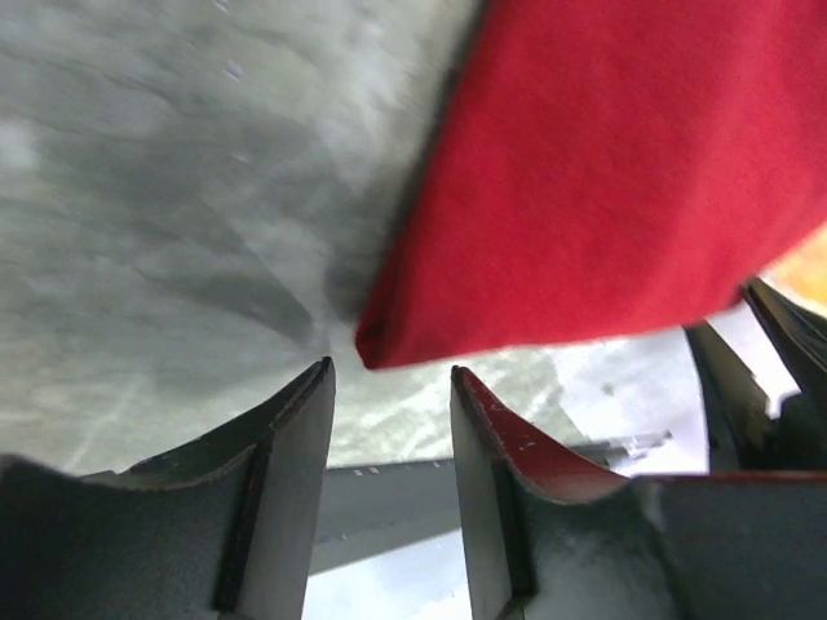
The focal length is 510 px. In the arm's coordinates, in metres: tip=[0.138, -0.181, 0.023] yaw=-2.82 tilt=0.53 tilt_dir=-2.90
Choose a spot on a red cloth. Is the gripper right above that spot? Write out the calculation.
Red cloth: pixel (629, 158)
Where the gripper would land: (386, 365)
Offset right in the picture ≈ 0.071 m
Offset up in the picture ≈ 0.050 m
Picture right, in the arm's axes = (cos(yaw), sin(yaw)) = (cos(-2.82), sin(-2.82)) = (-0.949, -0.316)
Picture up, in the arm's axes = (-sin(yaw), cos(yaw)) = (0.316, -0.949)
Move = offset right · picture right + offset up · picture up = 0.071 · (-0.949, -0.316) + 0.050 · (0.316, -0.949) = (-0.052, -0.070) m
Goal = tip + move = (0.138, -0.181) + (-0.052, -0.070) = (0.086, -0.251) m
Length of the move = √((-0.052)² + (-0.070)²) = 0.087 m
Lined up (within 0.02 m)? 0.087 ≥ 0.02, so no
